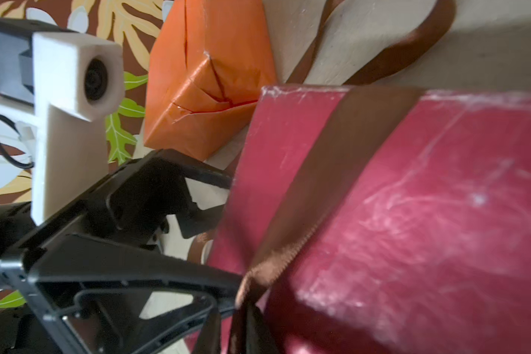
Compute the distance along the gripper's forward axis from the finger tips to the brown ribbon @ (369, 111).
Roughly 12mm ahead of the tips.

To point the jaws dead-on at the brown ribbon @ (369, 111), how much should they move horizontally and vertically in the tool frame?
Move the gripper 40mm right and 71mm up.

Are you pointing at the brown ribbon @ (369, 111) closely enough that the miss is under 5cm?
no

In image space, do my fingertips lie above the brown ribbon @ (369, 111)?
No.

